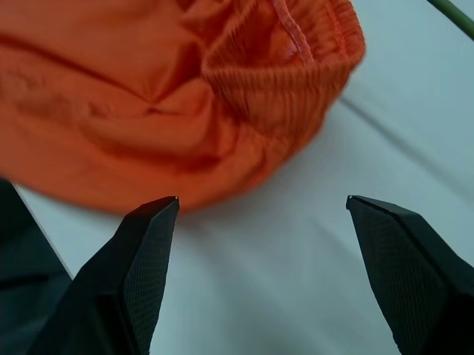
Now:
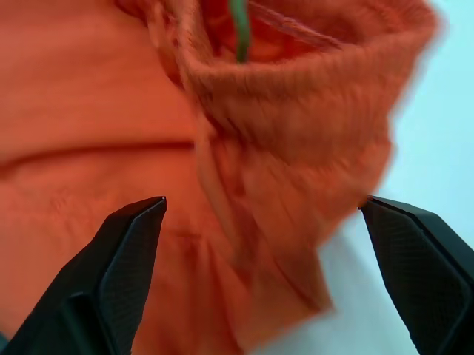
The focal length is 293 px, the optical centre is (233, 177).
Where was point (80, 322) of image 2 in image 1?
on the gripper
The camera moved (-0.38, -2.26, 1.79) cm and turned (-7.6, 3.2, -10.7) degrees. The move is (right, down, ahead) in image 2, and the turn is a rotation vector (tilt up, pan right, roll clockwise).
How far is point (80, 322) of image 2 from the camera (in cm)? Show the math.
Match in image 1: it moves with the camera, so can't triangulate
Depth ≈ 5.8 cm
